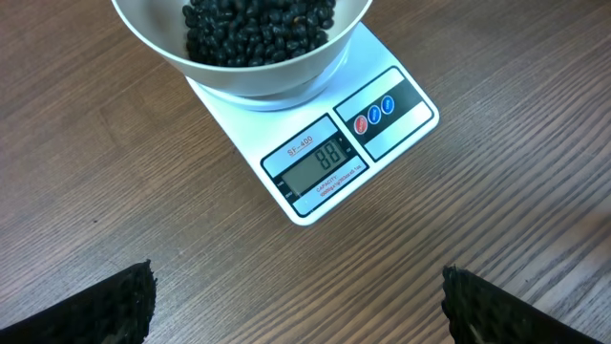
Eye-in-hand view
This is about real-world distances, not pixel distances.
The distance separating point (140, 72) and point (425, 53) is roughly 0.264 metres.
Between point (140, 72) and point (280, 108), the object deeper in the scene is point (140, 72).
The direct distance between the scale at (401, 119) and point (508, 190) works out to 0.110 metres.
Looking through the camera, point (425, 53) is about 0.290 metres away.
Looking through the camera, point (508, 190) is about 0.260 metres away.
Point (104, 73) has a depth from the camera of 0.280 metres.
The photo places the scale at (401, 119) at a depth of 0.253 metres.
